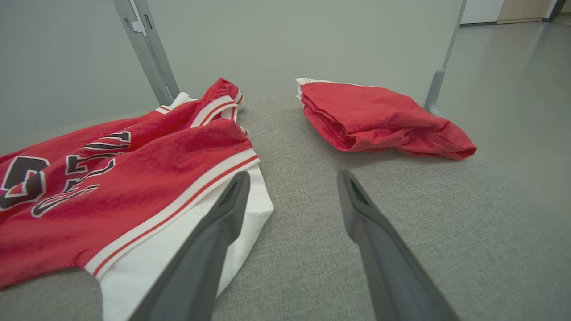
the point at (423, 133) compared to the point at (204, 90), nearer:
the point at (423, 133)
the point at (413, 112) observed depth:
9.0 in
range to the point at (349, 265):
6.4 in
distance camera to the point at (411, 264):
2.4 in
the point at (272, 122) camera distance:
12.6 in
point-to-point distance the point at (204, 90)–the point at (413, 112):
26.1 in
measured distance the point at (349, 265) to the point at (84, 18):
32.1 in
